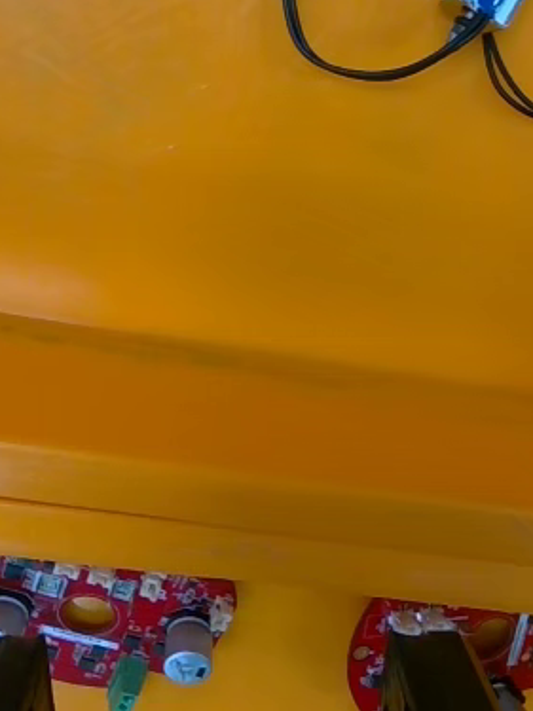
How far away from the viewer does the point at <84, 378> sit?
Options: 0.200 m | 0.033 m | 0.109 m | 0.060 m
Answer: 0.200 m
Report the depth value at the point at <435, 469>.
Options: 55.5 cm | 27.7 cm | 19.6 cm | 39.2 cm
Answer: 19.6 cm
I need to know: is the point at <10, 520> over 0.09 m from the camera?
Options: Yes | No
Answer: Yes
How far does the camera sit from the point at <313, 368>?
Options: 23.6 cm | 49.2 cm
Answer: 23.6 cm
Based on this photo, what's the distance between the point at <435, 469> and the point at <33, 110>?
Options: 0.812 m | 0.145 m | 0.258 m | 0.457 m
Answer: 0.145 m
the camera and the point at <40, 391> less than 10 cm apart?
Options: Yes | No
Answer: No
